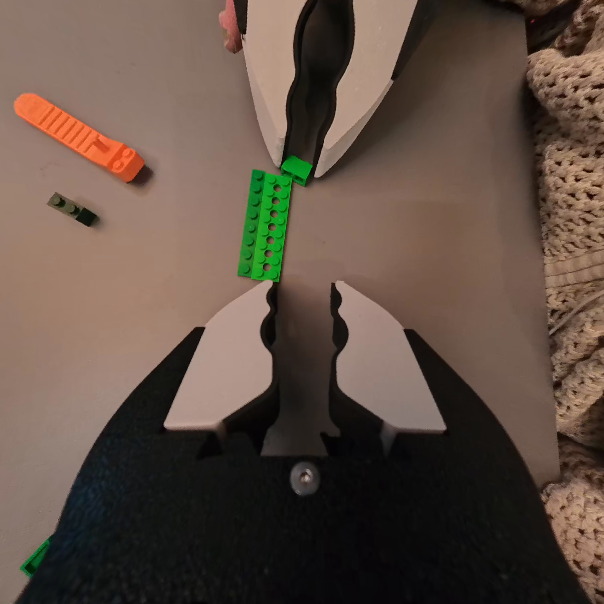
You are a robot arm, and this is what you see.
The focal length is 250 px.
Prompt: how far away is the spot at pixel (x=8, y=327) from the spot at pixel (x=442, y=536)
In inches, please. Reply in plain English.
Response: Roughly 7.7 inches.

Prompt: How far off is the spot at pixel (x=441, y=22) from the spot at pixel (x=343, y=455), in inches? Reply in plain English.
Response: I'd say 11.7 inches.

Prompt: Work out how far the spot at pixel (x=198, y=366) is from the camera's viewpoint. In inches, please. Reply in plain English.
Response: Maybe 3.1 inches.

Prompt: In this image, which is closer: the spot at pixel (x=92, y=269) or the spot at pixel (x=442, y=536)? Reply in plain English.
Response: Looks like the spot at pixel (x=442, y=536).

